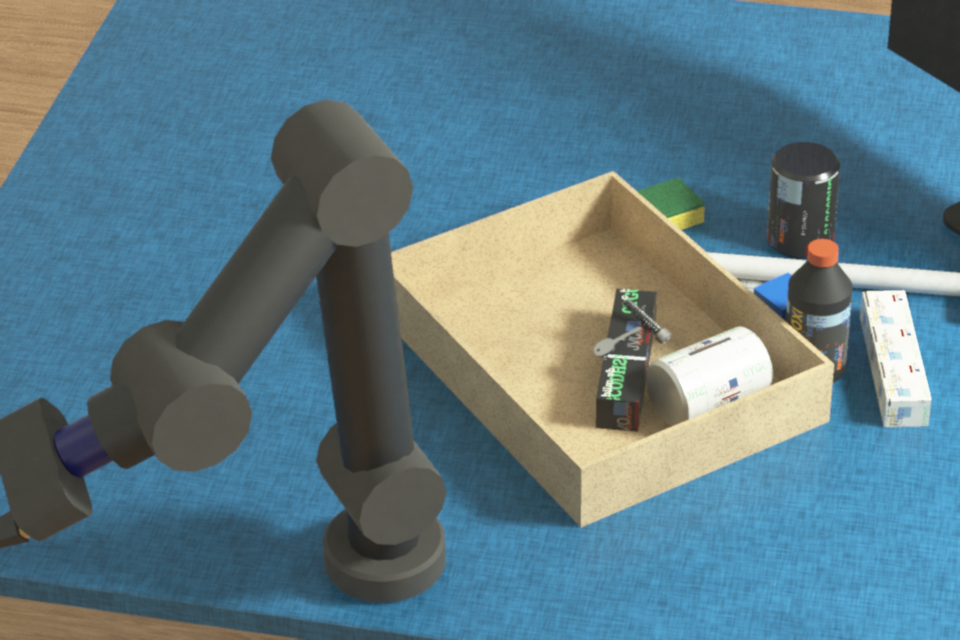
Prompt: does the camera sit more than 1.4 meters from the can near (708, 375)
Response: Yes

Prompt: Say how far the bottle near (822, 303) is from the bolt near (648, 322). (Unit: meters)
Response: 0.19 meters

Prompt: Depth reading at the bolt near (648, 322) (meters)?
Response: 2.76 meters

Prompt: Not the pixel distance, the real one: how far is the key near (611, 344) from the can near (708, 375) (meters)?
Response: 0.12 meters

